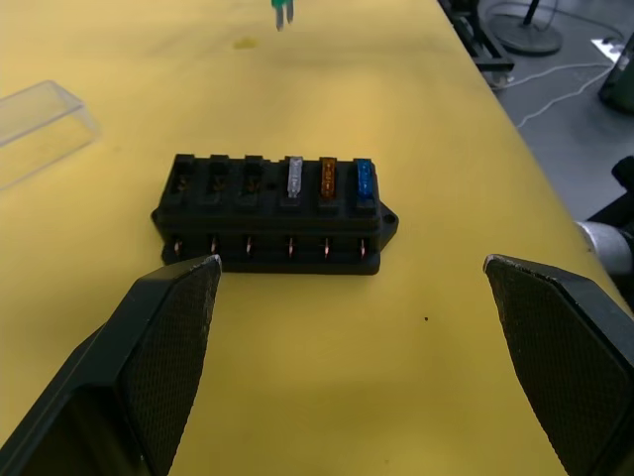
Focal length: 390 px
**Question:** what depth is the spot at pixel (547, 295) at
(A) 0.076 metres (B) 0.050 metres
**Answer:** A

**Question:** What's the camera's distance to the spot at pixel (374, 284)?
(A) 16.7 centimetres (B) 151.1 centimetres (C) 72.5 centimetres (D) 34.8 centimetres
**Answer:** A

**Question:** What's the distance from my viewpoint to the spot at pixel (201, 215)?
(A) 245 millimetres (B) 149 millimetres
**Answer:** B

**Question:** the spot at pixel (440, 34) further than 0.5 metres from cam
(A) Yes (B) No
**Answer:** B

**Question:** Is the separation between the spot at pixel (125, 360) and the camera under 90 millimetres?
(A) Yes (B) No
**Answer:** A

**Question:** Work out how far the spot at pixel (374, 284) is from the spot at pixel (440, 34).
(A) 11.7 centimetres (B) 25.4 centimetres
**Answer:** B

